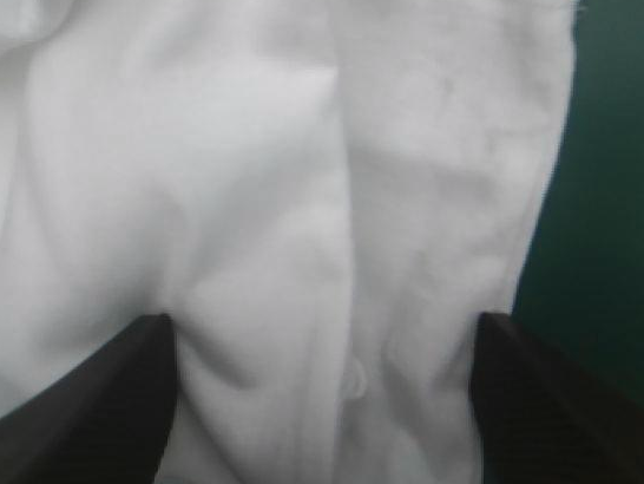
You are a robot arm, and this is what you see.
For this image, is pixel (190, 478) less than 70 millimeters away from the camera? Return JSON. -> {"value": false}
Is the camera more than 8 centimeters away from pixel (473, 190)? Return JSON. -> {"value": true}
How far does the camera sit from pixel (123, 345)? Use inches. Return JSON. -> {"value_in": 4.1}
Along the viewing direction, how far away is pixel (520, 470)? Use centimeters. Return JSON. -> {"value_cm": 10.2}
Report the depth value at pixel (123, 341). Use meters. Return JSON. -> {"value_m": 0.105}
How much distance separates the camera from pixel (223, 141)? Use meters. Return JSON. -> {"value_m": 0.107}
